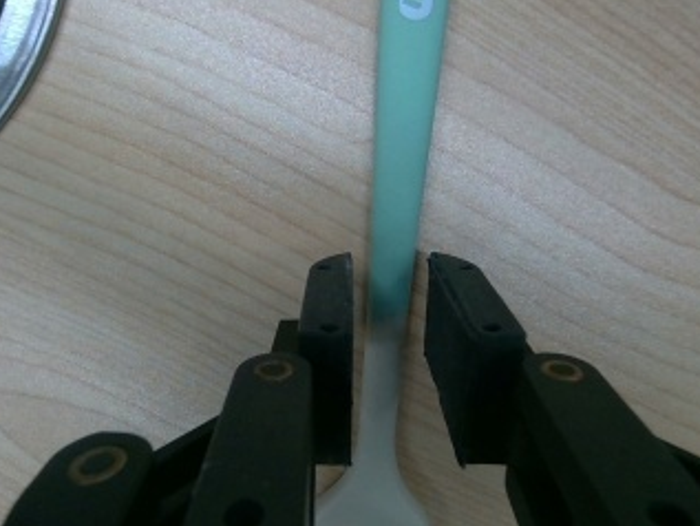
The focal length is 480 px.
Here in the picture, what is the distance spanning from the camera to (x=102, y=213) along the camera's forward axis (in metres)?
0.114

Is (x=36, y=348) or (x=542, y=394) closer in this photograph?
(x=542, y=394)

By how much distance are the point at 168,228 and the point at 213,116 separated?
0.093 feet

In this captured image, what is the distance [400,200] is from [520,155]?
0.030 metres

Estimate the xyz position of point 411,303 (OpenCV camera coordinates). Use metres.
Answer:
(0.013, 0.008, 0.098)

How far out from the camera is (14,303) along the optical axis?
117 millimetres

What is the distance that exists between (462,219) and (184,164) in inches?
2.61

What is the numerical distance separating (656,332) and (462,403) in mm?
69

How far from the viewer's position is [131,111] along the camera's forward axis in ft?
0.362

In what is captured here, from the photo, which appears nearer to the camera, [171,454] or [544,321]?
[171,454]

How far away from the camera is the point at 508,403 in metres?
0.074

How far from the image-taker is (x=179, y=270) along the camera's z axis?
0.115 metres

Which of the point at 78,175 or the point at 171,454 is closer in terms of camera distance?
the point at 171,454

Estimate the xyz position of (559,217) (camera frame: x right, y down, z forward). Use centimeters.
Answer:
(4.9, -1.1, 11.2)

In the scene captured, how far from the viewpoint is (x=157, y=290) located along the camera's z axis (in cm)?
11.6

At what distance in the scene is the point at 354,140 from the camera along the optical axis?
0.362ft

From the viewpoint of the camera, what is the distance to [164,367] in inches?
4.68

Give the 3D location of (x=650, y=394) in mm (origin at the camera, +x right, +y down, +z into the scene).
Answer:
(74, 32, 117)

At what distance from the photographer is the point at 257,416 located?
0.197ft

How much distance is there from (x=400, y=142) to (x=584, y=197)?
4.5 centimetres

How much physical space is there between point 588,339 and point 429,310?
5.1cm
